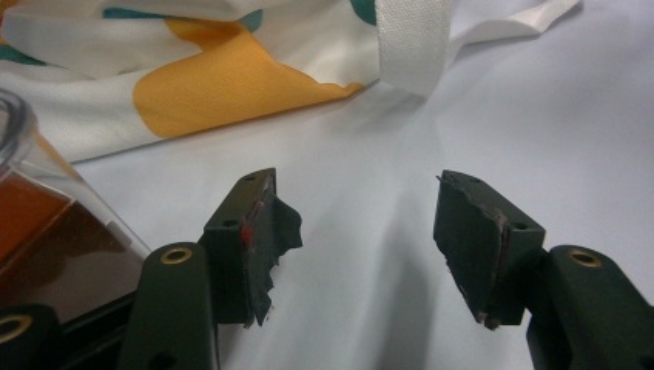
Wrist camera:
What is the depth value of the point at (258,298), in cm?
Looking through the camera, the point at (258,298) is about 7.5 cm away.

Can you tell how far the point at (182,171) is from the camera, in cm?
From the viewpoint of this photo, the point at (182,171) is 14.2 cm away.

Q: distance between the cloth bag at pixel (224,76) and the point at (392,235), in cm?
A string stretched from the cloth bag at pixel (224,76) to the point at (392,235) would measure 9.1 cm.

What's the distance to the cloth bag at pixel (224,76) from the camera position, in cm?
From where the picture was taken, the cloth bag at pixel (224,76) is about 13.3 cm away.

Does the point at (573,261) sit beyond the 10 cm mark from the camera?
No

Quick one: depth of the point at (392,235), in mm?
The z-distance from the camera to the point at (392,235) is 126 mm.

